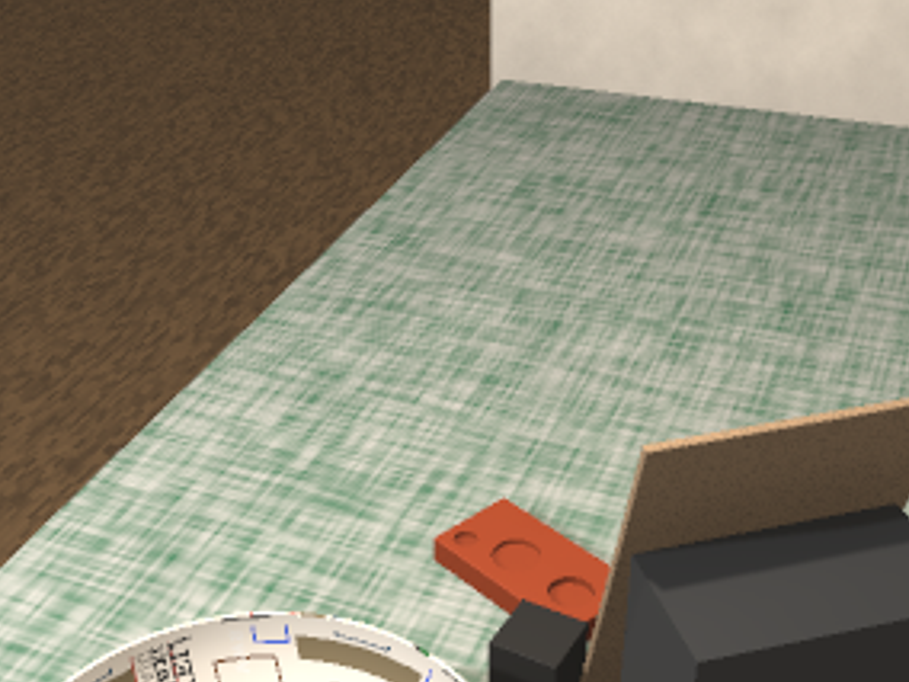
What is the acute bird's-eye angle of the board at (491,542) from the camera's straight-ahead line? 42 deg.
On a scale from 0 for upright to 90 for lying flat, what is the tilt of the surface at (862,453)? 15 deg.
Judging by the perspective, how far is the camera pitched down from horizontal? 31 deg.
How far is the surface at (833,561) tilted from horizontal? 0 deg.
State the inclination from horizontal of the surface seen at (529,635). 1 deg.
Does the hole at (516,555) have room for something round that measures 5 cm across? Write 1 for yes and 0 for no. 0
